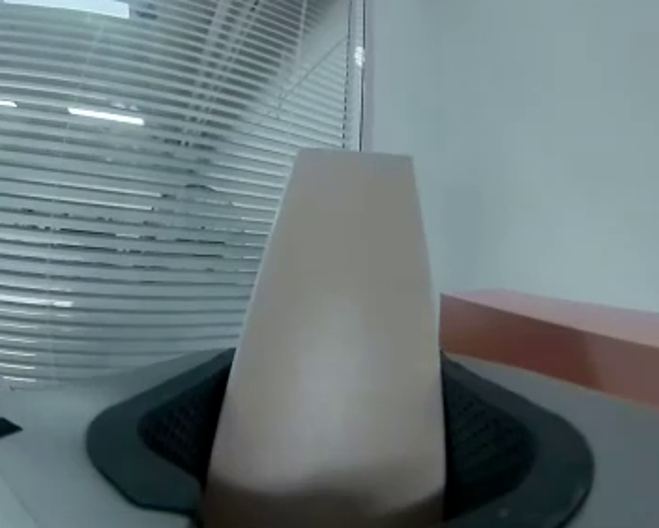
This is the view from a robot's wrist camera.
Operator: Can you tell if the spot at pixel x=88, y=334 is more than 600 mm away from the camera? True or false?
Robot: False
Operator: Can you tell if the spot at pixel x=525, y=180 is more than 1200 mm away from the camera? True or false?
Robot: False
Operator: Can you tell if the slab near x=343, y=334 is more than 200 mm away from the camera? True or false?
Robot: False
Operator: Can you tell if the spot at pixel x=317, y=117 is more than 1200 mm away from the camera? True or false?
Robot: False
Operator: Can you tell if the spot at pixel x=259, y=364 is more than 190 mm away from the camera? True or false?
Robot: False
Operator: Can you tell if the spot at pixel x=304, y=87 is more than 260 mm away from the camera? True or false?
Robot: True
